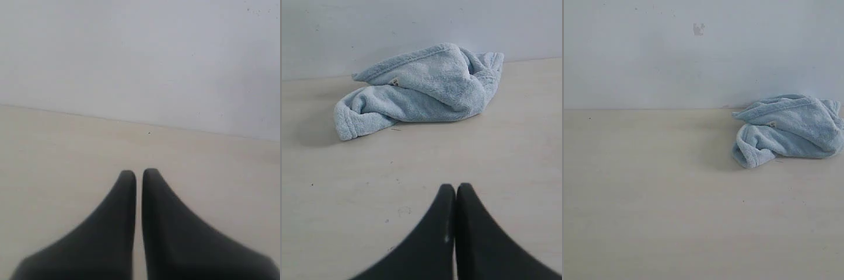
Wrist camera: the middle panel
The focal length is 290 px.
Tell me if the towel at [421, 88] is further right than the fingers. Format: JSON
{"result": false}
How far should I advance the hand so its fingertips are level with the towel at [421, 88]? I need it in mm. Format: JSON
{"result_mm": 368}
